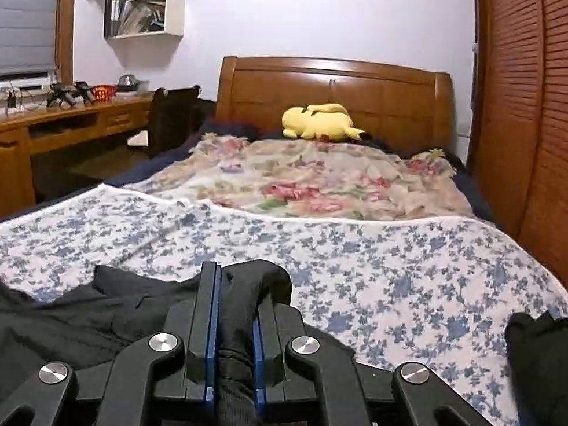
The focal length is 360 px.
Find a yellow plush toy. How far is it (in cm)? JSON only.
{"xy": [320, 122], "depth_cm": 204.8}
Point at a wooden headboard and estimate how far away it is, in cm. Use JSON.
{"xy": [334, 88], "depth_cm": 213.5}
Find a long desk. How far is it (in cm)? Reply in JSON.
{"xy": [4, 131], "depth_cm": 141.0}
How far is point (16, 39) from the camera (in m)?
1.751
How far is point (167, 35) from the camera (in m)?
2.477
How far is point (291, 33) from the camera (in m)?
2.212
